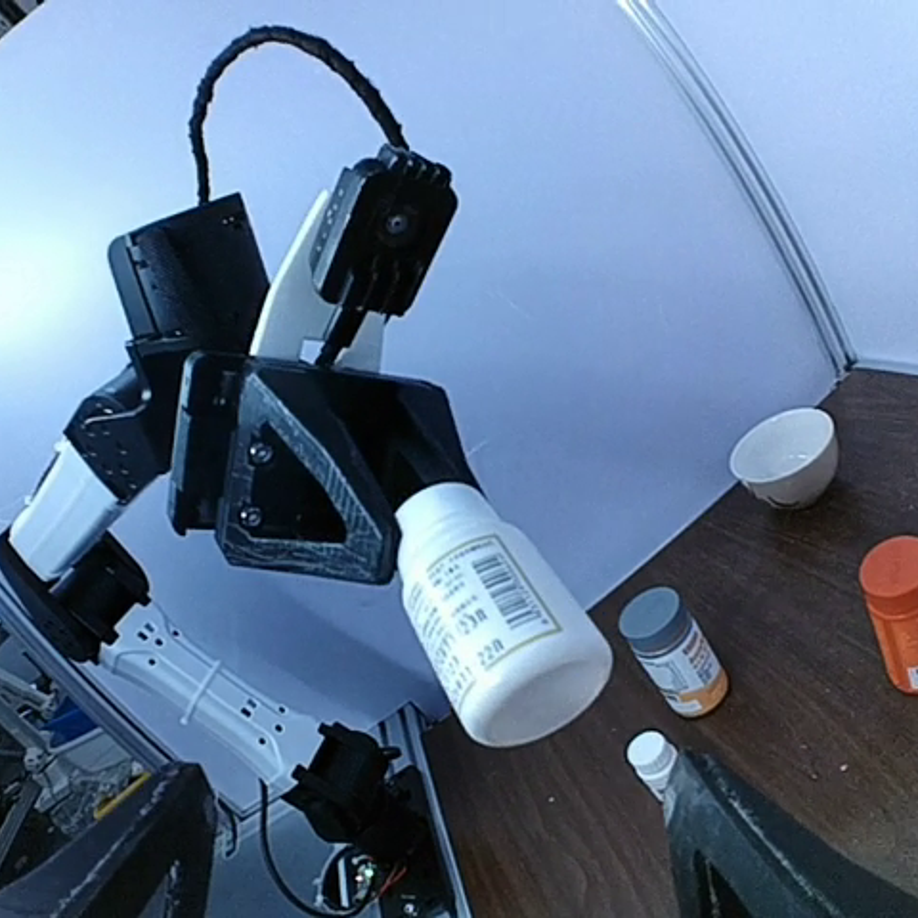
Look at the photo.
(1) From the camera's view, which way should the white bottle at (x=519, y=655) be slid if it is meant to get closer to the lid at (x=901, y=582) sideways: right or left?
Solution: Right.
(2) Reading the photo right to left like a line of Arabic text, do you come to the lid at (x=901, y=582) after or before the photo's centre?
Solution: Before.
